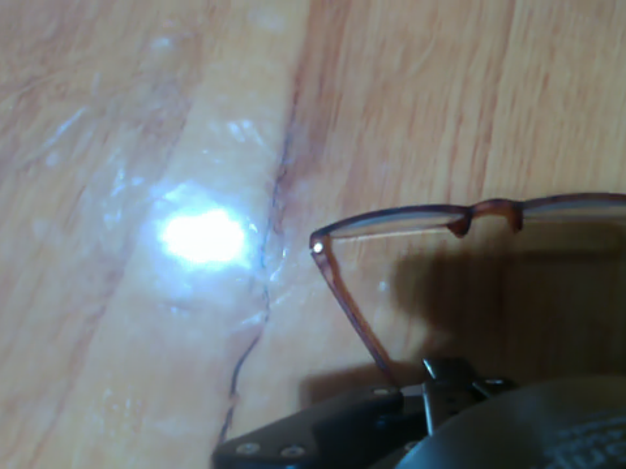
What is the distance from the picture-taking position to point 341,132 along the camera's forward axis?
0.227 metres

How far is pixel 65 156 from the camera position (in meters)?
0.225

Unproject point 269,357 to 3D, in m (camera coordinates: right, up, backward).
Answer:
(-0.016, -0.046, -0.223)

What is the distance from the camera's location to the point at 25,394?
22.1cm

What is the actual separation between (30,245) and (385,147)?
0.448ft

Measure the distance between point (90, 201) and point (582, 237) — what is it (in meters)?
0.189

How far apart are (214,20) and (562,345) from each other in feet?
0.602

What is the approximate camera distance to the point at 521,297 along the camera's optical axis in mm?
226

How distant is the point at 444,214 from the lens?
0.226 m

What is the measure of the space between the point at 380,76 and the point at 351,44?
1.6 centimetres

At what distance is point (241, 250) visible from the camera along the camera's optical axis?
0.736 feet

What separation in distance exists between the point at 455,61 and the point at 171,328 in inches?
5.88

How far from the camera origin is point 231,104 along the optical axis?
0.226 meters

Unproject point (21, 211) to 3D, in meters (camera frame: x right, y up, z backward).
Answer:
(-0.107, 0.008, -0.224)

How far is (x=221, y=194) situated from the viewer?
22.5cm

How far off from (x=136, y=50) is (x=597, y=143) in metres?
0.182

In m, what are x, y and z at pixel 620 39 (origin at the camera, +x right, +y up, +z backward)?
(0.122, 0.078, -0.230)

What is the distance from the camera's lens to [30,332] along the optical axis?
0.728 ft
